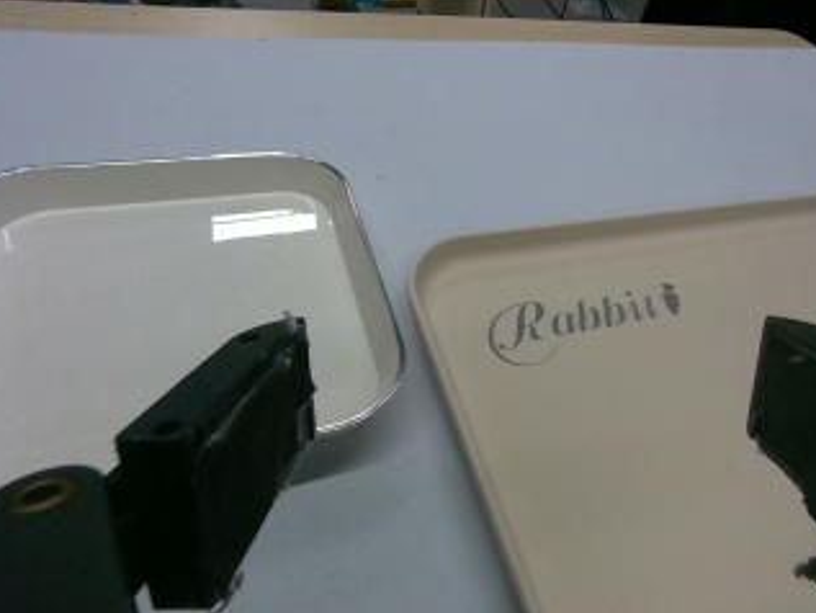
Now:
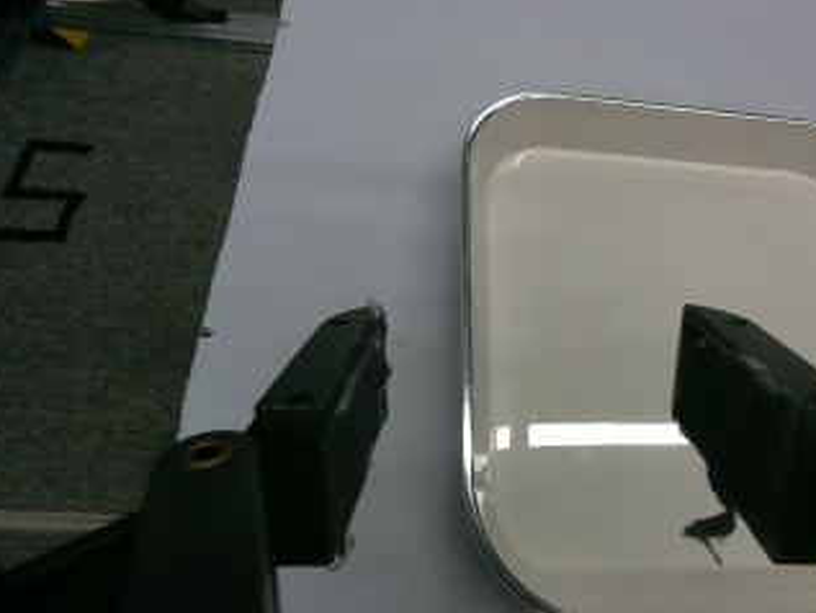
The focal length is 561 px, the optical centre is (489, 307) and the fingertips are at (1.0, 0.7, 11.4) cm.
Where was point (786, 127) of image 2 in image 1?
[260, 158]
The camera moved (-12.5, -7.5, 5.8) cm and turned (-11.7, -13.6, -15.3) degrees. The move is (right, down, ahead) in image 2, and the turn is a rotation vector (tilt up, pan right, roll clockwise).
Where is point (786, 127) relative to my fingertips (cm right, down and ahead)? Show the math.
Same point in image 1: (260, 158)
Lens distortion: small
Without the rotation = (260, 158) rotated by (11.7, 13.6, 15.3) degrees = (453, 0)
Disparity in x = 453 - 786 = -333 px
Pixels from centre = 453 - 489 = -36 px
Depth = (focal length × move right - pixels from centre × move ahead) / disparity = (561 × (-12.5) - (-36) × 5.8) / (-333) = (-7012.5 - (-208.8)) / (-333) = -6803.7 / (-333) = 20.4 cm
Right of the camera = (x - centre x) × depth / focal length = (786 - 489) × 20.4 / 561 = 10.8 cm
Down from the camera = (y - centre y) × depth / focal length = (127 - 307) × 20.4 / 561 = -6.5 cm
From the fingertips = (right, down, depth) - fingertips = (10.8, -6.5, 20.4) - (1.0, 0.7, 11.4) = (9.8, -7.2, 9.0) cm
If I closed now, would that point be between the fingertips? no
